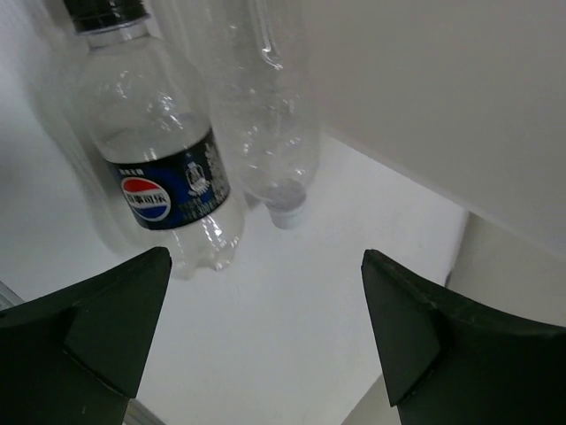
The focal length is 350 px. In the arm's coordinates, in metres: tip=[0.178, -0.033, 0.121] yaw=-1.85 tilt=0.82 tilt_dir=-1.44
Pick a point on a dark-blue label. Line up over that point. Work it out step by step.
Dark-blue label: pixel (168, 190)
Going straight down, the gripper lands at: (194, 207)
Gap right in the picture ~ -0.011 m
Gap up in the picture ~ 0.013 m
Picture right, in the arm's axes = (cos(yaw), sin(yaw)) = (cos(-1.85), sin(-1.85)) = (-0.276, -0.961)
Picture up, in the arm's axes = (-sin(yaw), cos(yaw)) = (0.961, -0.276)
Move = gap right * picture right + gap up * picture up = -0.011 * (-0.276, -0.961) + 0.013 * (0.961, -0.276) = (0.016, 0.007) m
Goal = tip + move = (0.178, -0.033) + (0.016, 0.007) = (0.194, -0.026) m
Length of the move = sqrt(0.016**2 + 0.007**2) = 0.017 m
Lined up before moving (within 0.02 m)? 0.017 < 0.02, so yes
